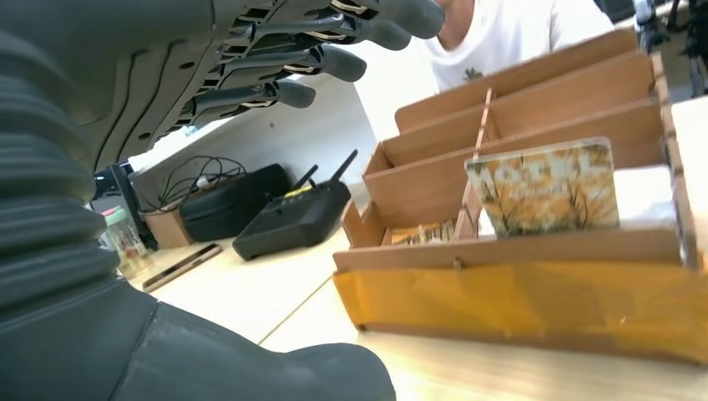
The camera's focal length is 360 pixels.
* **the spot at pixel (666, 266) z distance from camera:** 5.7 inches
